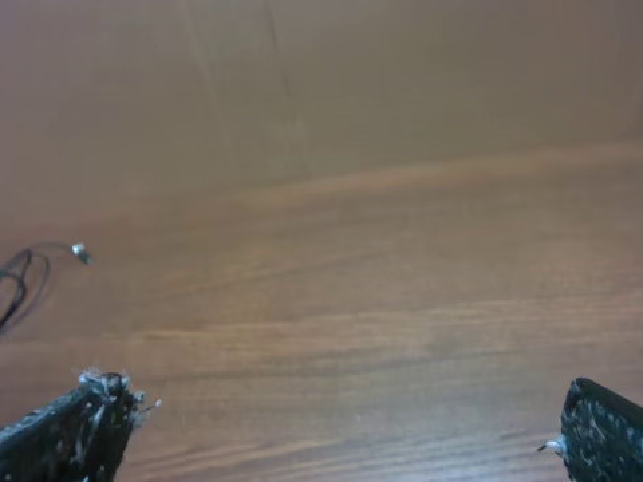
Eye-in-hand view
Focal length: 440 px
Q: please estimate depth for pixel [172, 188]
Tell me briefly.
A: 925 mm from the camera.
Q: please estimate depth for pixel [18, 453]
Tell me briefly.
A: 67 mm from the camera.
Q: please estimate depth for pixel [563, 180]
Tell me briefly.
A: 690 mm from the camera.
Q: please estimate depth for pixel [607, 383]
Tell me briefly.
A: 409 mm from the camera.
